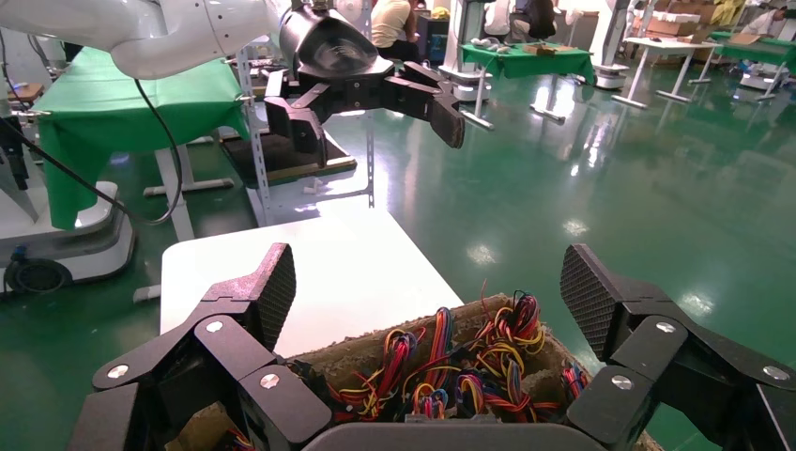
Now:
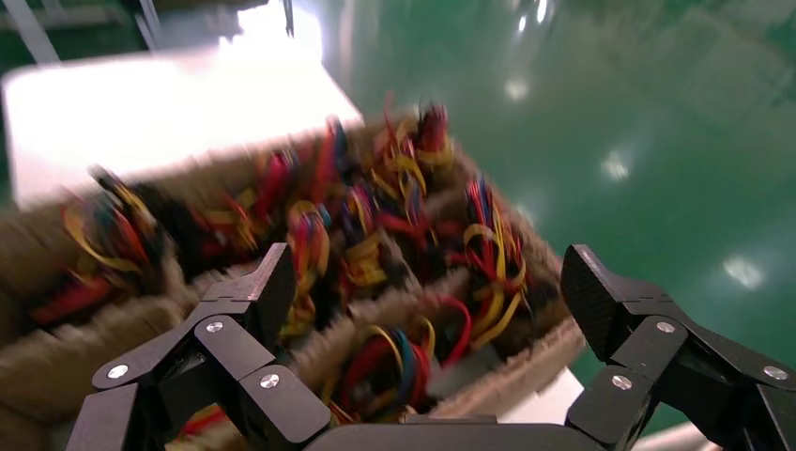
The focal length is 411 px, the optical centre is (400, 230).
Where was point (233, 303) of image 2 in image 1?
on the gripper
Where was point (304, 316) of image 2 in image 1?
out of view
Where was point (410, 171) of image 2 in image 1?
[509, 349]
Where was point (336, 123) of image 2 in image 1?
[445, 306]
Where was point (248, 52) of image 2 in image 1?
[343, 219]
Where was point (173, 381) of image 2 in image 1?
on the gripper
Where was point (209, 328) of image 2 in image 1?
on the gripper
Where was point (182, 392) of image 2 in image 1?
on the gripper
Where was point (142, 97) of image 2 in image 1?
[259, 259]
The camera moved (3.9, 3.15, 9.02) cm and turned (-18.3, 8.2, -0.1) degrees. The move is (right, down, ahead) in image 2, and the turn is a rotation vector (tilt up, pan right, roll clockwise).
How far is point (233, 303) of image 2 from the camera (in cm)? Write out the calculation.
Same point in image 1: it moves with the camera, so can't triangulate
Depth ≈ 11.0 cm
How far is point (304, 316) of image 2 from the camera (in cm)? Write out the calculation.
Same point in image 1: out of view, so can't triangulate
Depth ≈ 31.5 cm
